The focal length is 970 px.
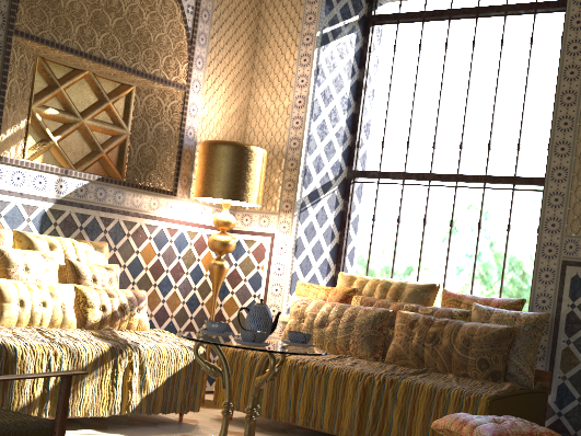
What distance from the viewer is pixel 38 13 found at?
8.86 meters

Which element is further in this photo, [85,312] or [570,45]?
[570,45]

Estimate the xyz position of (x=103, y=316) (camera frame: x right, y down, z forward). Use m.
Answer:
(-1.69, 0.89, 8.65)

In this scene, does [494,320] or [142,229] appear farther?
[142,229]

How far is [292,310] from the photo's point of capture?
9.83m

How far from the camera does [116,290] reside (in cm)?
893

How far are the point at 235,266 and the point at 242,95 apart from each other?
1985 millimetres

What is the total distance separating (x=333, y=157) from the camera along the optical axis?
11.4m

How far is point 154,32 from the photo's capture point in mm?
10089

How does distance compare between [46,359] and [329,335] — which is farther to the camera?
[329,335]

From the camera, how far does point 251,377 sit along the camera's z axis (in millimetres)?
9288

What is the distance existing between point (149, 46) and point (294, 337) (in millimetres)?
4207

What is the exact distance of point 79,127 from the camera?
9711mm

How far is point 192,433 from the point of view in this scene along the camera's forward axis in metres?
8.46

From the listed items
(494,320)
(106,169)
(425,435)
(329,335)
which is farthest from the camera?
(106,169)

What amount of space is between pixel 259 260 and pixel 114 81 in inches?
103

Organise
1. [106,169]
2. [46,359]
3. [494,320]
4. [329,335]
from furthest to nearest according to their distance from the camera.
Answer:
[106,169] → [329,335] → [494,320] → [46,359]

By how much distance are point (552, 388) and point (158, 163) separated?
4.60 meters

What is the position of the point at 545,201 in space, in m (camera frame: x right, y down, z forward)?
(2.37, -0.15, 9.22)

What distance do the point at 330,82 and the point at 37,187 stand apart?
3.86 m

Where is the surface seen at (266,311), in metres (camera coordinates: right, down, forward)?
(-0.18, 0.68, 6.99)

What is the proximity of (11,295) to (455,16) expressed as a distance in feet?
19.8

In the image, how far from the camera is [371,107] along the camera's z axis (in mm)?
12011
